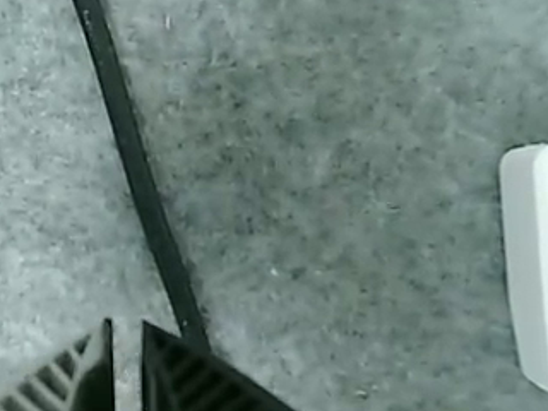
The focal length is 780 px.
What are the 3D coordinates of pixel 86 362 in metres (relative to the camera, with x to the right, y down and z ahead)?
(-0.027, 0.023, 0.111)

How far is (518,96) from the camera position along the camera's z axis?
0.534 ft

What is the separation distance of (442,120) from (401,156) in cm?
1.1

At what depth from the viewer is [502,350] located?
16.8 centimetres

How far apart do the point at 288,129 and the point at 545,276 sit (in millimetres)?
55

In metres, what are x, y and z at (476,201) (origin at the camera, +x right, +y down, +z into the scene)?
(0.041, -0.001, 0.163)

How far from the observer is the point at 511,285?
0.539ft

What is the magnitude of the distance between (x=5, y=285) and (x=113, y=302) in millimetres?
22

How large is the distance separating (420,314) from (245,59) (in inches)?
2.49

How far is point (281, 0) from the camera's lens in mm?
155

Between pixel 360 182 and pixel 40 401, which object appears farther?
pixel 360 182

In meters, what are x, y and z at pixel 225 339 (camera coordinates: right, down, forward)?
(-0.010, 0.028, 0.161)

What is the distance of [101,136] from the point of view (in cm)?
14.7

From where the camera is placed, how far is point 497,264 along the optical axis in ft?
0.543

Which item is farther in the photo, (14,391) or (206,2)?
(206,2)

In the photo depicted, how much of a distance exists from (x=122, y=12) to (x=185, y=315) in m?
0.061

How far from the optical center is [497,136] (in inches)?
6.41

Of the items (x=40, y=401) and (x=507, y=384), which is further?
(x=507, y=384)

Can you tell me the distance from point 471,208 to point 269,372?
0.174ft

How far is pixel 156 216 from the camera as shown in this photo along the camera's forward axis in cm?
15.0

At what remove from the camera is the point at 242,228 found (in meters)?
0.158
